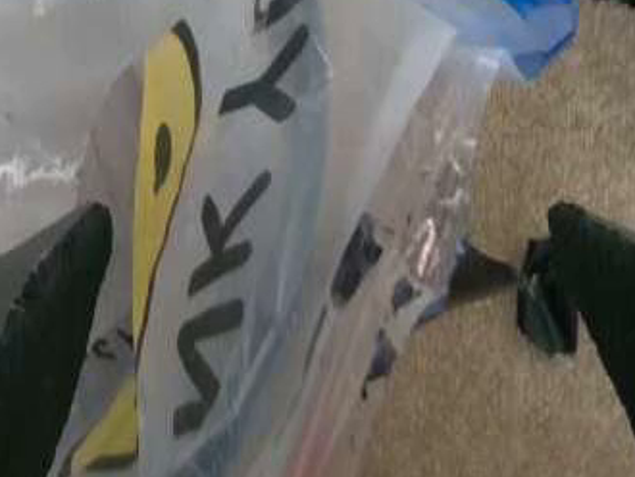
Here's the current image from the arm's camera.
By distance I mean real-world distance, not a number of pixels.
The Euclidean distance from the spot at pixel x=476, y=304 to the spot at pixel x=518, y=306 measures 1.0 inches.
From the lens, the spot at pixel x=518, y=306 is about 15.5 inches away.
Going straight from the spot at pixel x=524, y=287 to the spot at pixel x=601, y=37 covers 6.0 inches.
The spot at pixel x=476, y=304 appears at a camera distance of 15.7 inches.
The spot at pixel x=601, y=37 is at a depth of 17.5 inches.
